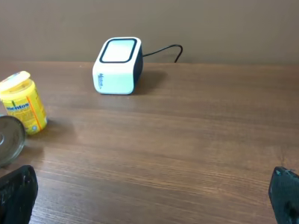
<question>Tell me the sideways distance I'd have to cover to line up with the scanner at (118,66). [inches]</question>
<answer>Left 2.9 inches</answer>
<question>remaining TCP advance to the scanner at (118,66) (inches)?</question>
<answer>15.8 inches</answer>
